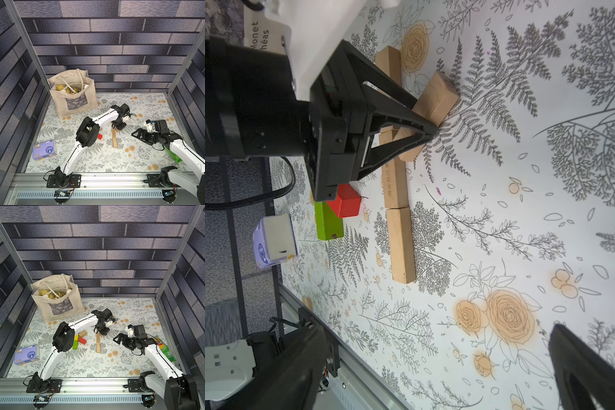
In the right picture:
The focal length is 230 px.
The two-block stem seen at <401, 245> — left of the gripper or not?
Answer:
Yes
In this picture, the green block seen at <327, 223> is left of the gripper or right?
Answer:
left
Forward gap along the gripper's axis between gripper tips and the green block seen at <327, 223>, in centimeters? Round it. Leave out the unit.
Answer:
23
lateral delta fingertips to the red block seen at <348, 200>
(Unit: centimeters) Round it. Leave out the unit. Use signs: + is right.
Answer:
-12
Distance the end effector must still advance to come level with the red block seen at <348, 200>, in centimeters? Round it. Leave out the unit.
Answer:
21
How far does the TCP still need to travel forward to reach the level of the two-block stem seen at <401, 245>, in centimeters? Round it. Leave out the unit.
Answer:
14
